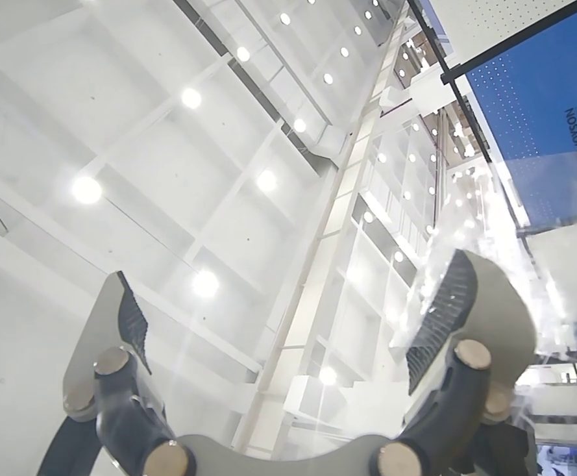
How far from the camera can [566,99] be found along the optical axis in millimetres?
1740

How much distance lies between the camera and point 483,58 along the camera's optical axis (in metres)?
1.773

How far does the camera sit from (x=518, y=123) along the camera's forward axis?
1916 millimetres

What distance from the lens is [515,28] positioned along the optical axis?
1.629 meters

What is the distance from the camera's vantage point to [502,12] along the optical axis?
1611 millimetres

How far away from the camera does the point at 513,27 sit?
1.633 metres

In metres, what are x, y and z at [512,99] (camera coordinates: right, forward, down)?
(1.346, 1.846, -0.829)

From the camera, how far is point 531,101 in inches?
71.46

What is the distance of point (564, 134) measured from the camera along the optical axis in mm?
1854

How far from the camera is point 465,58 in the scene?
1.815m
